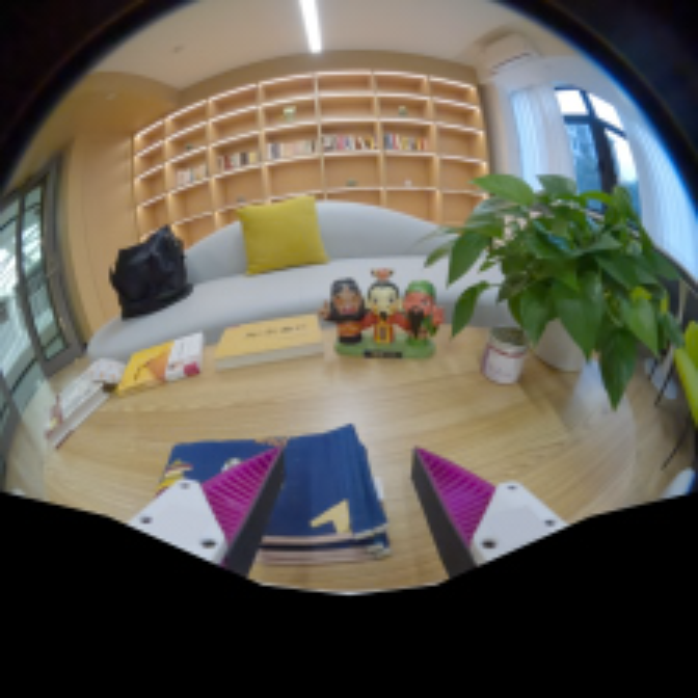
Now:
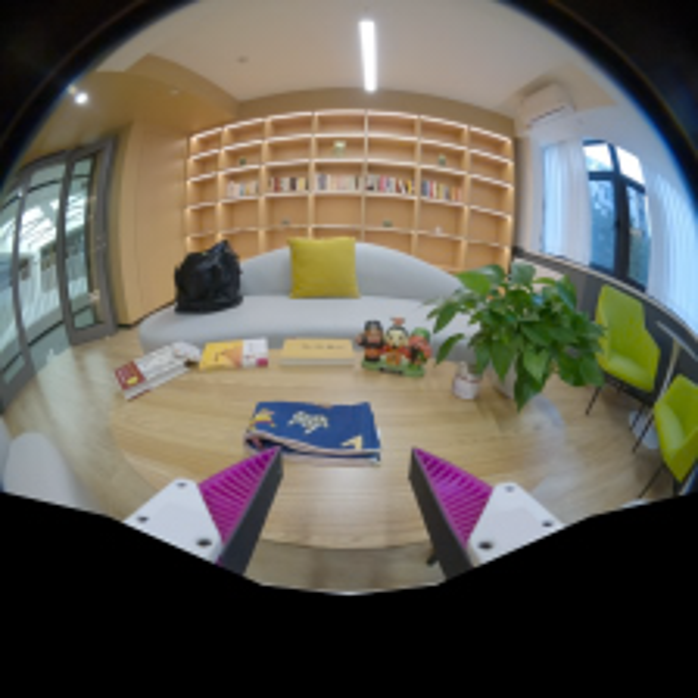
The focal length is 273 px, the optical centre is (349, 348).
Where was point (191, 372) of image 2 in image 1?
[110, 399]
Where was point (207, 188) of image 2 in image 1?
[156, 182]
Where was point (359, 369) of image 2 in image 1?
[333, 357]
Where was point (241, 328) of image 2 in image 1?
[185, 324]
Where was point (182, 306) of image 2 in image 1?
[125, 311]
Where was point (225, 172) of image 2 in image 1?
[172, 162]
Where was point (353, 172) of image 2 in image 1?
[308, 137]
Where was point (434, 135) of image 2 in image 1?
[392, 88]
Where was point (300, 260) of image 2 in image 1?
[253, 230]
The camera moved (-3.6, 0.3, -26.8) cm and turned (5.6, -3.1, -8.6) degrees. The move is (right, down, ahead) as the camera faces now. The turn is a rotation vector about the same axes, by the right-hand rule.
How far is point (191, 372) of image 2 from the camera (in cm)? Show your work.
Match in image 1: (110, 399)
Lens distortion: too large to triangulate
Depth ≈ 66.6 cm
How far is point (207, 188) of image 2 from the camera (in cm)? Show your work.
Match in image 1: (156, 182)
Lens distortion: too large to triangulate
Depth ≈ 259.0 cm
